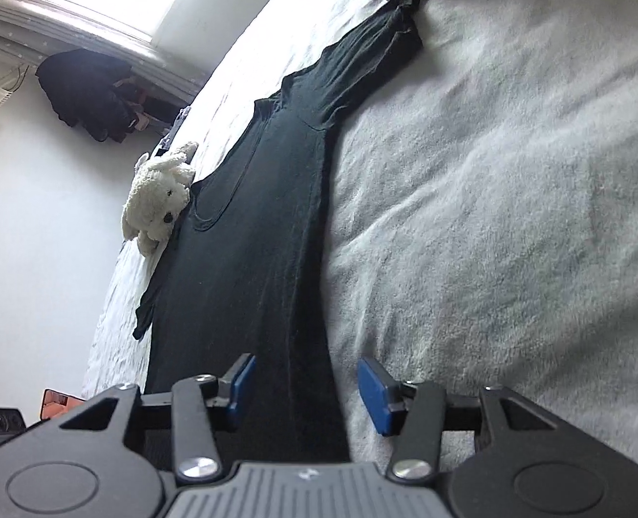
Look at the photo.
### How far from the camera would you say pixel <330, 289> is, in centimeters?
19.6

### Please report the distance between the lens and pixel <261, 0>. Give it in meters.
1.940

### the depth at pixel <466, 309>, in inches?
4.9

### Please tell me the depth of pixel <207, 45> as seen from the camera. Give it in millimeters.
2186

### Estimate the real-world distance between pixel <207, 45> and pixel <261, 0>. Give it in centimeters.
51.5

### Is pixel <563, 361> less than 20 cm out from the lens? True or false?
True

